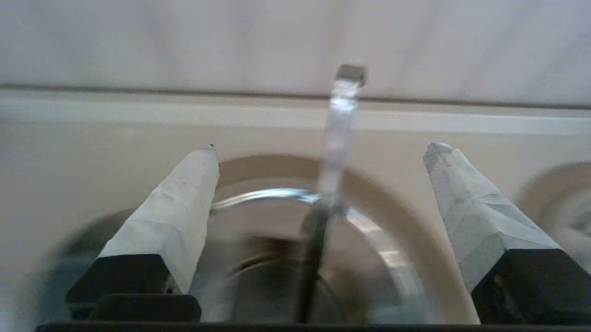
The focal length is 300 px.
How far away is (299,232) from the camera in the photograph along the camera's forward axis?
0.881 feet

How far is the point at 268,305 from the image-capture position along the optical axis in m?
0.234

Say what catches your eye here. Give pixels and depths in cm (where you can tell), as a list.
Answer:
- blurred lid (277, 286): 24.2 cm
- handle (340, 125)

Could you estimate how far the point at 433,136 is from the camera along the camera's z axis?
1.109ft

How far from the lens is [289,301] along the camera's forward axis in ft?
0.781

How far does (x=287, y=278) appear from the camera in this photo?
24.6 centimetres

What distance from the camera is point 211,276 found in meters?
0.242

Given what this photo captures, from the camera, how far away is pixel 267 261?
0.823 ft
